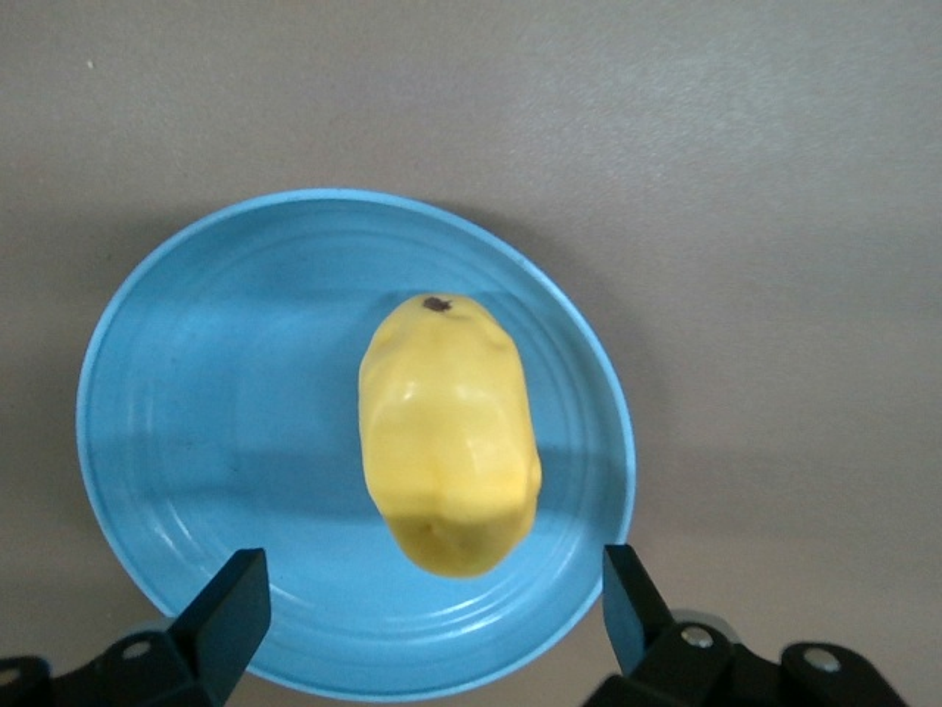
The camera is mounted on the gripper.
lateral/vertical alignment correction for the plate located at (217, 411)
left 8.8cm; up 3.2cm
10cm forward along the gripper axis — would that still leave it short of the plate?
no
